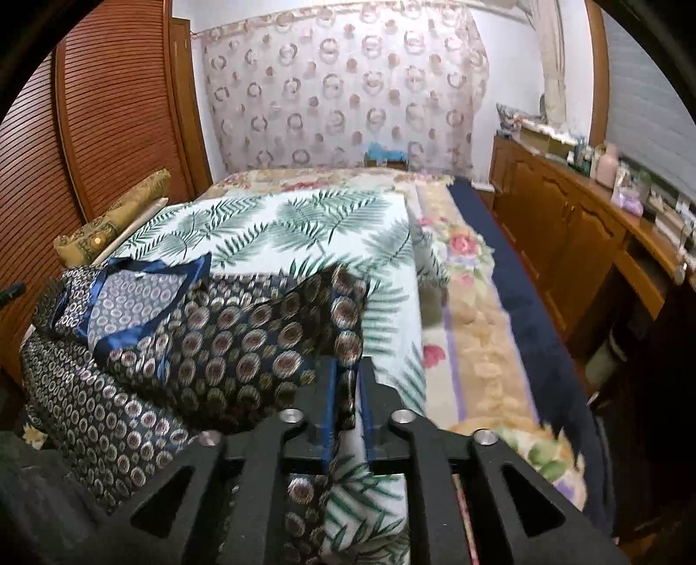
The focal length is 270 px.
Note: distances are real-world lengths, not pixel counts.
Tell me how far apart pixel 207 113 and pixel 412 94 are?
1.769 m

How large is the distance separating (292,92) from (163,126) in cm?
114.5

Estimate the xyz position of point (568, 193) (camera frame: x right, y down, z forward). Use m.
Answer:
(0.991, -0.472, 0.908)

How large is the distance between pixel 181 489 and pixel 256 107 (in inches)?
98.70

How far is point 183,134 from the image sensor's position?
1.220 m

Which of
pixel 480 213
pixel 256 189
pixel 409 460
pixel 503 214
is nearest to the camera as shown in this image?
pixel 409 460

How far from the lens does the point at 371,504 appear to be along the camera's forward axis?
0.493 ft

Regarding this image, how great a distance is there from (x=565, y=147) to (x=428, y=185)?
87.4cm

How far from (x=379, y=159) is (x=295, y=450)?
206.4cm

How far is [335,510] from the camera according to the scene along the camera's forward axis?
149 millimetres

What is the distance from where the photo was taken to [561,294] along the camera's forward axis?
3.478 ft

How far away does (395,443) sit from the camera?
0.072 metres

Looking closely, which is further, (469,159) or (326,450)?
(469,159)

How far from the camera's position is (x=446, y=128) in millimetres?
1720

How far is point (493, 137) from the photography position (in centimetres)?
169.1

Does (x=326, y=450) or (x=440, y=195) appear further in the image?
(x=440, y=195)

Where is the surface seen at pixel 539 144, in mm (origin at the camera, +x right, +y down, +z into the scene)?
(1060, -863, 1117)

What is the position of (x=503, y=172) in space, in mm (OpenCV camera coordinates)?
(1080, -887, 1616)

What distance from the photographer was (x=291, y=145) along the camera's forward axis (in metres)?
2.001

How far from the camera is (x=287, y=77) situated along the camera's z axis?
5.378 ft

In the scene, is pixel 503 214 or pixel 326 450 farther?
pixel 503 214

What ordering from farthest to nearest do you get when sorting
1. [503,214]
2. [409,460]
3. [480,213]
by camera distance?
[503,214] > [480,213] > [409,460]

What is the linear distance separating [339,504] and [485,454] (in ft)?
0.462
